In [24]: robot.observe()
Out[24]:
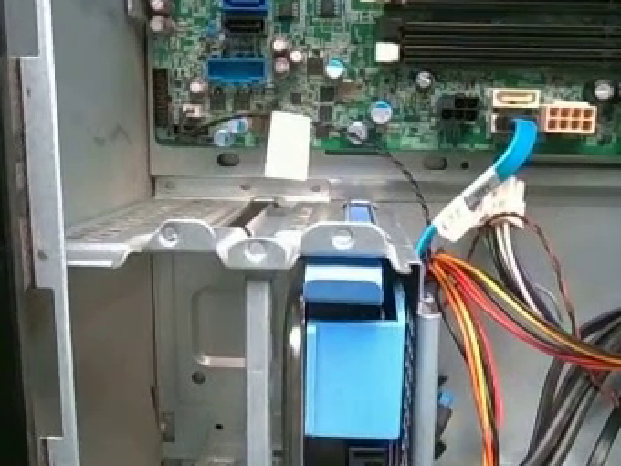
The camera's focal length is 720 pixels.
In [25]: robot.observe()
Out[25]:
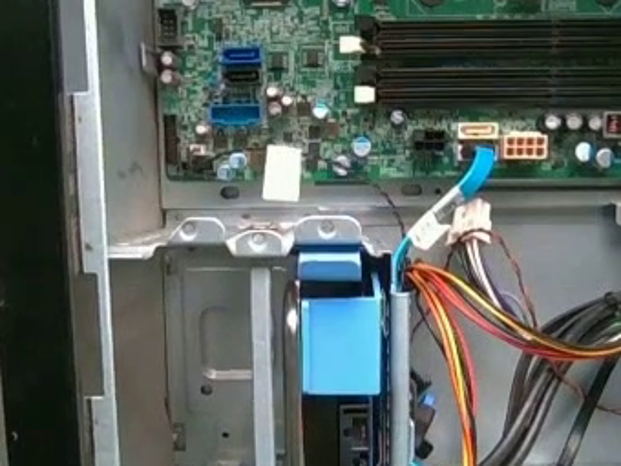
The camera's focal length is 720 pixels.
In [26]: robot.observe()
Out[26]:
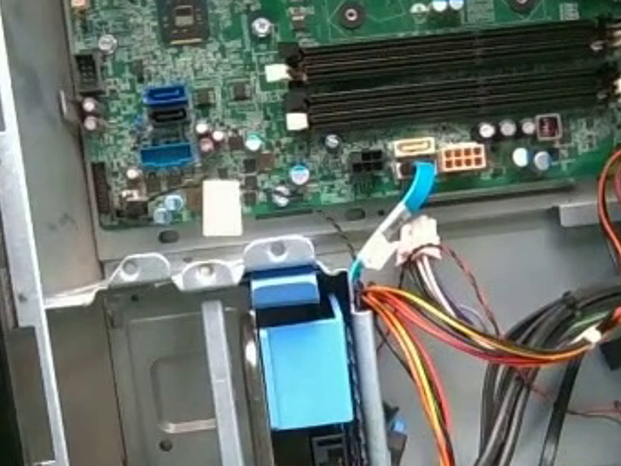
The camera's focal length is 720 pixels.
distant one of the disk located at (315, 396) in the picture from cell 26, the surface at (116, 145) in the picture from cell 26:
surface at (116, 145) in the picture from cell 26
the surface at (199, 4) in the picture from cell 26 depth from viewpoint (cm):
31.7
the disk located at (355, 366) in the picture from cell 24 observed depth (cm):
15.5
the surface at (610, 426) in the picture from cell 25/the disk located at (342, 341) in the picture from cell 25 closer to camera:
disk located at (342, 341) in the picture from cell 25
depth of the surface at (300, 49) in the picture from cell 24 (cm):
28.2
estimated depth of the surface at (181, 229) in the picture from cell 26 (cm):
32.4
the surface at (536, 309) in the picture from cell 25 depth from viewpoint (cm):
34.4
